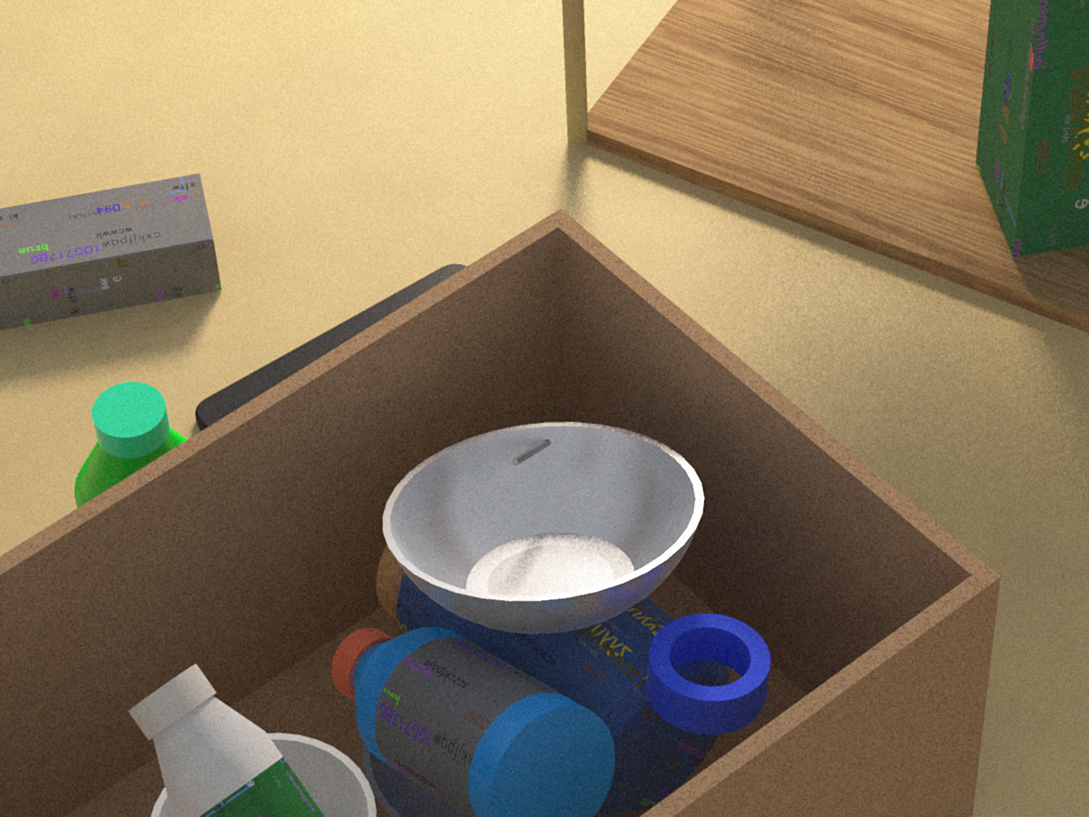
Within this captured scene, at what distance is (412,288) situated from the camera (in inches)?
61.03

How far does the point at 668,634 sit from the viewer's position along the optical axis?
126.1 cm

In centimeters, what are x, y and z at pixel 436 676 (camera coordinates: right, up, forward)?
(-4.2, -10.4, 125.6)

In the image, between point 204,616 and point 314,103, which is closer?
point 204,616

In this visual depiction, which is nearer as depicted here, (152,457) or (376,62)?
(152,457)

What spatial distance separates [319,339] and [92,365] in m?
0.110

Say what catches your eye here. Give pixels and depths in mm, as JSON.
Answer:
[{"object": "bowl", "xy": [544, 525], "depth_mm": 1324}]

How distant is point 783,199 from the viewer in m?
1.577

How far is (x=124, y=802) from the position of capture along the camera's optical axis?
1.368m

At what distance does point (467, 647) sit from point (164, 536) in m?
0.131

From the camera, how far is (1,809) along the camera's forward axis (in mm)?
1330

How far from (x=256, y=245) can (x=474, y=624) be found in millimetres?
338

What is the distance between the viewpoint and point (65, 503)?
1.481 meters

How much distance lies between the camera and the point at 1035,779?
53.68 inches

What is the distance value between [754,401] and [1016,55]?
0.279 metres

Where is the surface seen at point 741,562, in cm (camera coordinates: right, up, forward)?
(8.4, -6.6, 137.5)

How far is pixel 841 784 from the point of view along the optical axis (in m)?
1.237
